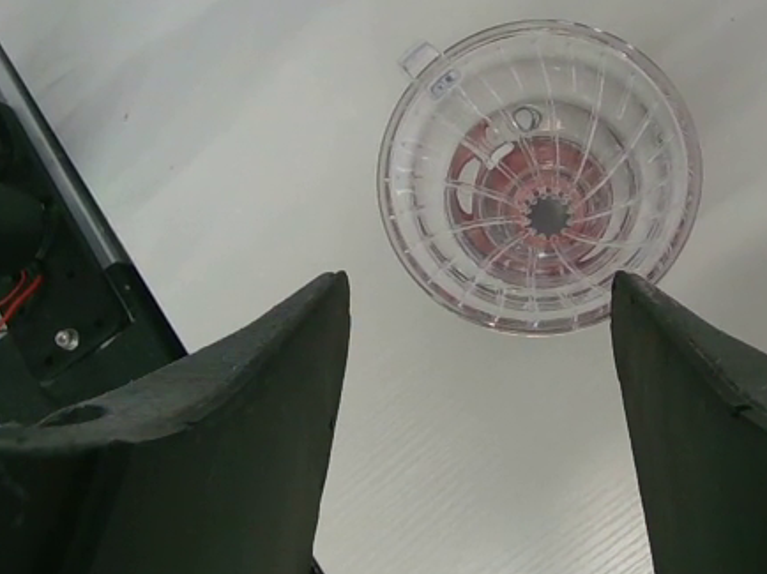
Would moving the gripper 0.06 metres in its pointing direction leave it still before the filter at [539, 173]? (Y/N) Y.
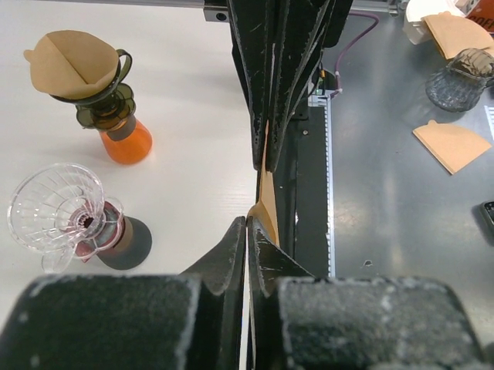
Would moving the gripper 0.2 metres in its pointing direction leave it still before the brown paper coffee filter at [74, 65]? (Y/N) Y.
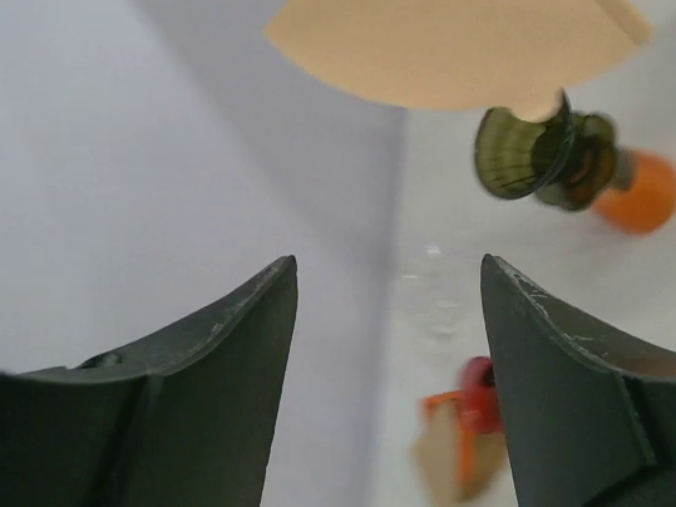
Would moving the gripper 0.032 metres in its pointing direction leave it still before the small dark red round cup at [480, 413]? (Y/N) Y.
